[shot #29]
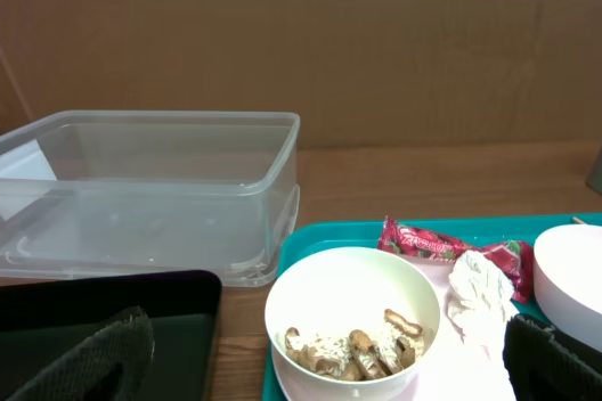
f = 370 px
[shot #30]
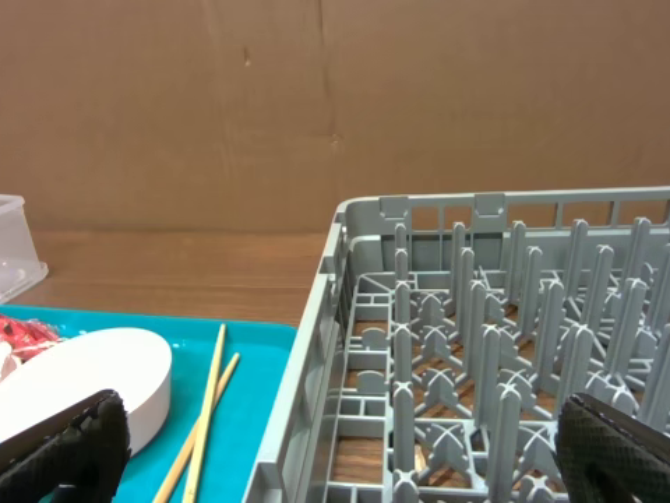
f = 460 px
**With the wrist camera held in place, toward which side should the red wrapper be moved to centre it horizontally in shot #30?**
right

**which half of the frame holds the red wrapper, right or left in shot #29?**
right

